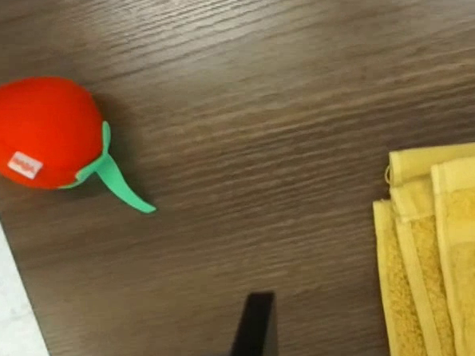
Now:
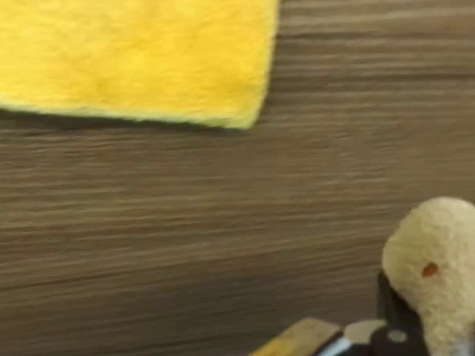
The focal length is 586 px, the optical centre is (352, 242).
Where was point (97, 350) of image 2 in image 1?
out of view
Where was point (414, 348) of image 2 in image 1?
on the gripper
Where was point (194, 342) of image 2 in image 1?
out of view
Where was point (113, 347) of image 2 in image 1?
out of view
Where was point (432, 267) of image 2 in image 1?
out of view
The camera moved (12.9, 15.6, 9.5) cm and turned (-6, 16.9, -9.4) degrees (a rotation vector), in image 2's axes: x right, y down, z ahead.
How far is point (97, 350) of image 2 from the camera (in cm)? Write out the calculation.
Same point in image 1: out of view, so can't triangulate
Depth ≈ 29.0 cm
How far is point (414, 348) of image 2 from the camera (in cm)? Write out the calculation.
Same point in image 1: it moves with the camera, so can't triangulate
Depth ≈ 12.5 cm
